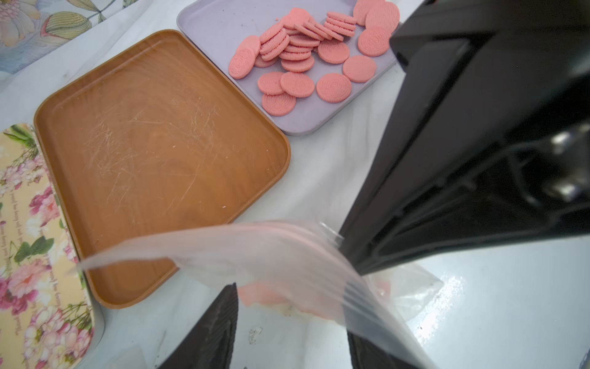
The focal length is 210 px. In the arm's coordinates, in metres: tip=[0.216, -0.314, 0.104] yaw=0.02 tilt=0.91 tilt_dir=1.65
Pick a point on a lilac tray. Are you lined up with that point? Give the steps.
Lilac tray: pixel (216, 23)
Going straight down, the gripper lands at: (300, 290)
Offset right in the picture ≈ -0.126 m
Offset up in the picture ≈ 0.354 m
Picture right, in the arm's axes = (cos(yaw), sin(yaw)) = (cos(0.02), sin(0.02)) = (1.000, 0.020)
Picture up, in the arm's axes = (-sin(yaw), cos(yaw)) = (-0.020, 1.000)
Move = offset right * picture right + offset up * picture up = -0.126 * (1.000, 0.020) + 0.354 * (-0.020, 1.000) = (-0.133, 0.351) m
Goal = tip + move = (0.216, -0.314) + (-0.133, 0.351) = (0.083, 0.037) m
Distance to move = sqrt((-0.133)^2 + 0.351^2) = 0.375 m
Lined up (within 0.02 m)? 0.375 >= 0.02, so no
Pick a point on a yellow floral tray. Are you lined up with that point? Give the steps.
Yellow floral tray: pixel (48, 319)
Going straight down, the gripper lands at: (300, 290)
Offset right in the picture ≈ -0.225 m
Offset up in the picture ≈ -0.021 m
Picture right, in the arm's axes = (cos(yaw), sin(yaw)) = (cos(0.02), sin(0.02)) = (1.000, 0.020)
Picture up, in the arm's axes = (-sin(yaw), cos(yaw)) = (-0.020, 1.000)
Move = offset right * picture right + offset up * picture up = -0.225 * (1.000, 0.020) + (-0.021) * (-0.020, 1.000) = (-0.225, -0.026) m
Goal = tip + move = (0.216, -0.314) + (-0.225, -0.026) = (-0.009, -0.340) m
Distance to move = sqrt((-0.225)^2 + (-0.026)^2) = 0.226 m
Lined up (within 0.02 m)? 0.226 >= 0.02, so no
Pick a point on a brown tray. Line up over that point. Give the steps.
Brown tray: pixel (164, 152)
Going straight down, the gripper lands at: (300, 290)
Offset right in the picture ≈ -0.155 m
Offset up in the picture ≈ 0.135 m
Picture right, in the arm's axes = (cos(yaw), sin(yaw)) = (cos(0.02), sin(0.02)) = (1.000, 0.020)
Picture up, in the arm's axes = (-sin(yaw), cos(yaw)) = (-0.020, 1.000)
Move = offset right * picture right + offset up * picture up = -0.155 * (1.000, 0.020) + 0.135 * (-0.020, 1.000) = (-0.158, 0.132) m
Goal = tip + move = (0.216, -0.314) + (-0.158, 0.132) = (0.058, -0.182) m
Distance to move = sqrt((-0.158)^2 + 0.132^2) = 0.206 m
Lined up before the move (within 0.02 m)? 0.206 >= 0.02, so no
